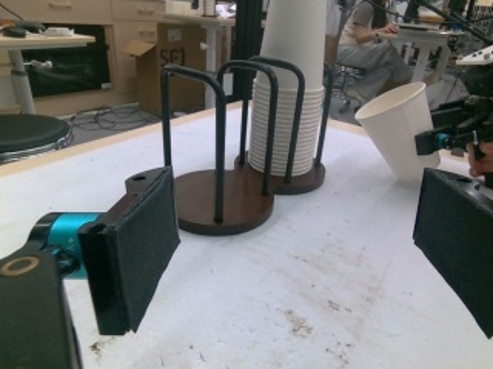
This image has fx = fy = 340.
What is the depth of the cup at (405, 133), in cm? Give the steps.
Real span: about 6.5 cm
Edges: (379, 151), (431, 116)
Span in the image = sqrt((431 - 379)^2 + (151 - 116)^2) = 63 px
Distance = focal length * real span / span in the image = 340 * 6.5 / 63 = 35.1 cm
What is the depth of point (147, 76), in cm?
254.1
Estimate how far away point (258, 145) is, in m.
0.364
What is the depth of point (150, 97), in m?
2.602
